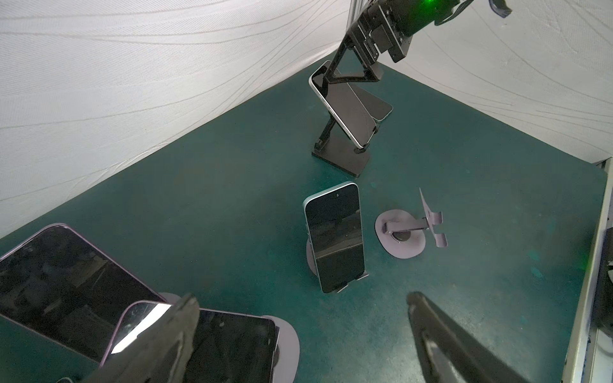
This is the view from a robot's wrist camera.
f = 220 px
- Would the purple-edged phone at <216, 345> have to move rightward in the image to sit directly above or below the dark phone at <335, 239>?
(A) no
(B) yes
- B
- If the arm must stay on the far side of the purple-edged phone at <216, 345> from the dark phone at <335, 239>, which side of the purple-edged phone at <216, 345> should it be on, right or left?
(A) right
(B) left
- B
- Which half of the picture would contain the part of the empty purple stand at <401, 239>, right or left, after a flip that keeps the top and bottom edges where they are?
(A) right
(B) left
- B
- To back away from the empty purple stand at <401, 239>, should the gripper move toward the left or right side of the image?
(A) right
(B) left
- B
